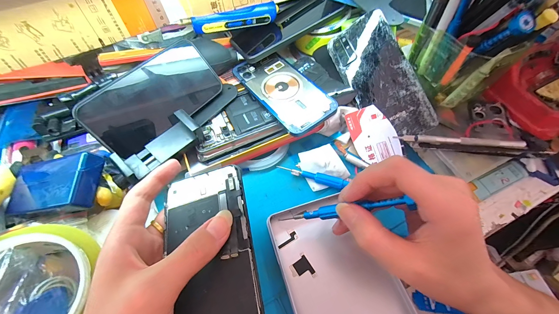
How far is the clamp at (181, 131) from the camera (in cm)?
26.9
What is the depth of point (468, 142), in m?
0.26
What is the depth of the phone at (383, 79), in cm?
28.7
